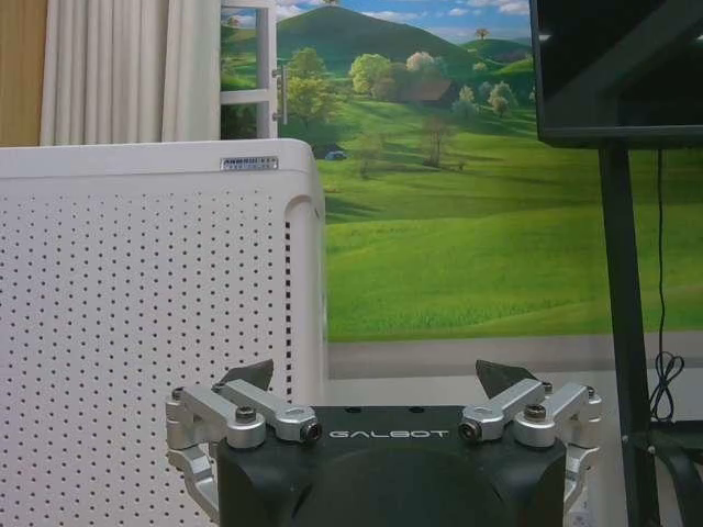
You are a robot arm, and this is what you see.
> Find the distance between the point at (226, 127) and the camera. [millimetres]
It's about 1083 millimetres away.
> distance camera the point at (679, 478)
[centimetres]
The camera is 73.7 centimetres from the point at (679, 478).
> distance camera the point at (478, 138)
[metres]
It's roughly 1.065 metres from the lens.
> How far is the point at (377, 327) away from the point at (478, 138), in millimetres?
Around 527 millimetres.
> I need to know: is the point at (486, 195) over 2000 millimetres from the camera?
Nope.
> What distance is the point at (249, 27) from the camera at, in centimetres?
110.7 centimetres.
